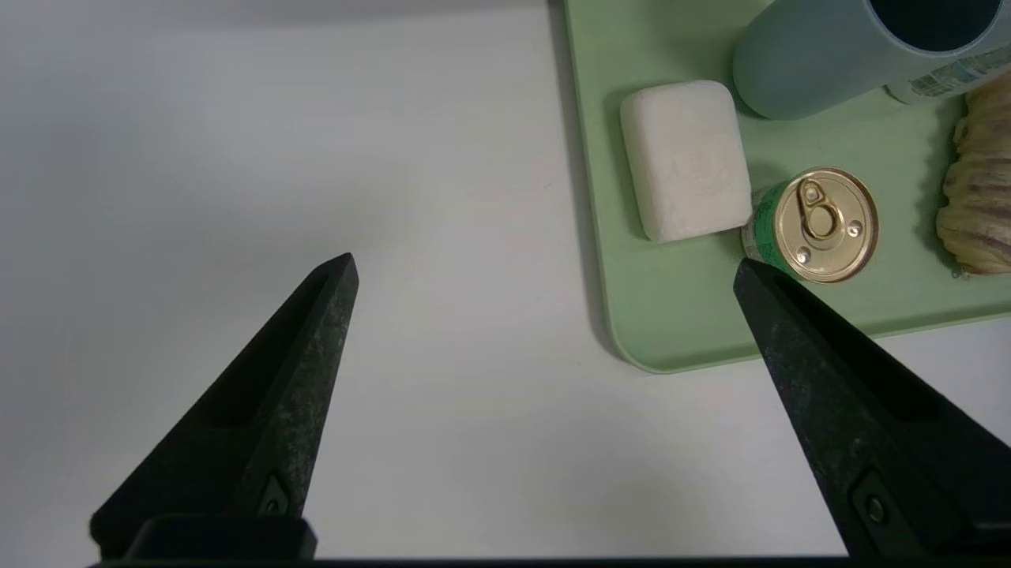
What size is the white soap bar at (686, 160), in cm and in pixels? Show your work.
Actual span ≈ 8.4 cm
Edge pixels: (671, 84), (702, 233)
Apparent span = √((702 - 671)² + (233 - 84)²) = 152 px
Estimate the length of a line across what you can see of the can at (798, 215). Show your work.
Actual span ≈ 7.1 cm
Edge pixels: (753, 198), (875, 245)
Apparent span = √((875 - 753)² + (245 - 198)²) = 131 px
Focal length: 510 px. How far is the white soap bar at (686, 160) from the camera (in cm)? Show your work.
Depth = focal length × actual span / apparent span = 510 × 8.4 / 152 = 28.2 cm
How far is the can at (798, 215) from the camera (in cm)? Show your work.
Depth = focal length × actual span / apparent span = 510 × 7.1 / 131 = 27.6 cm
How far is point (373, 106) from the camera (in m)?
0.283
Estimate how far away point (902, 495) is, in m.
0.071
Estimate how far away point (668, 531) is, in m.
0.304
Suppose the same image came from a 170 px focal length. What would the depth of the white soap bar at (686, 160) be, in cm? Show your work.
Depth = focal length × actual span / apparent span = 170 × 8.4 / 152 = 9.4 cm
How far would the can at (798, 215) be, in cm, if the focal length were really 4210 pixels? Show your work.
Depth = focal length × actual span / apparent span = 4210 × 7.1 / 131 = 228.2 cm
